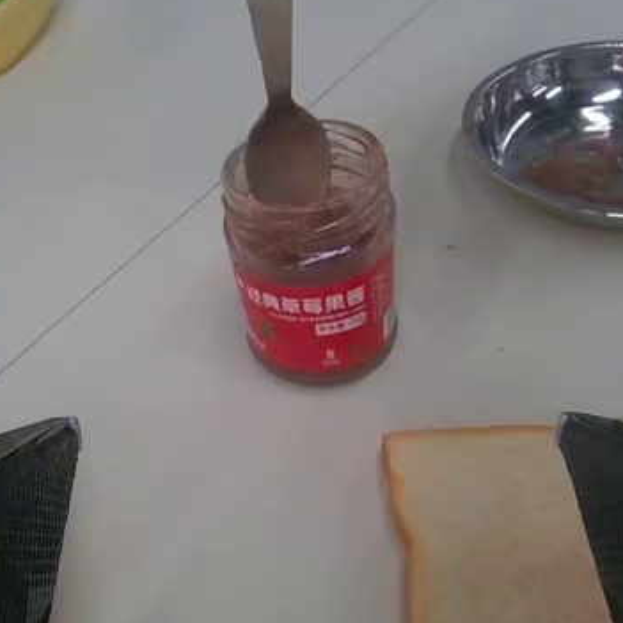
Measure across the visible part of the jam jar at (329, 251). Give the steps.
Actual size ≈ 5.2 cm
Edges: (230, 256), (395, 249)
Size in the image = sqrt((395 - 230)^2 + (256 - 249)^2) = 165 px
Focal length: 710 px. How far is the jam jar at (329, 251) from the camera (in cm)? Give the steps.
Depth = focal length * actual size / size in the image = 710 * 5.2 / 165 = 22.4 cm
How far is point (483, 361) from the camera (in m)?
0.25
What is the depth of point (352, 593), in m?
0.20
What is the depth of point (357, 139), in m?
0.21
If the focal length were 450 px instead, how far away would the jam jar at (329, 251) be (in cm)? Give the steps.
Depth = focal length * actual size / size in the image = 450 * 5.2 / 165 = 14.2 cm
